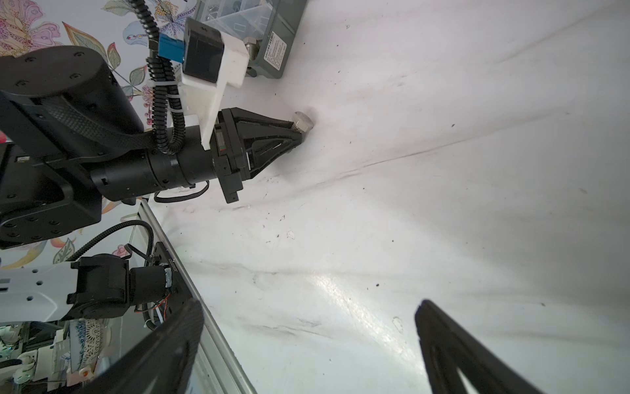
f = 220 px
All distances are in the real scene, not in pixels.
[INFO] Euclidean point x=259, y=130–point x=232, y=358: 11.3 inches
[INFO] distance point x=397, y=139 to point x=436, y=120: 1.3 inches
[INFO] point x=232, y=358 distance from lens: 11.8 inches
[INFO] depth at point x=397, y=139: 8.0 inches
[INFO] further back: point x=488, y=314 or point x=91, y=182: Point x=91, y=182
[INFO] straight-line distance point x=360, y=119 to point x=488, y=314: 7.2 inches
[INFO] point x=259, y=130/point x=436, y=120 closer to camera: Point x=436, y=120
[INFO] camera depth of point x=360, y=119: 9.1 inches
